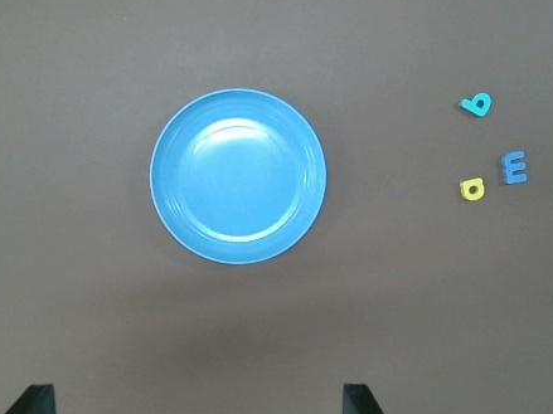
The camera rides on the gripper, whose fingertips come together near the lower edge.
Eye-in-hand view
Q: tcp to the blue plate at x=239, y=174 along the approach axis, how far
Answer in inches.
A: roughly 16.1 in
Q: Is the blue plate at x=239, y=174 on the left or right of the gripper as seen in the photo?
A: right
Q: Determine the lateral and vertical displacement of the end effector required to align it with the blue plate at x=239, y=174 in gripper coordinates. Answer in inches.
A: 0.8 in to the right and 2.7 in up
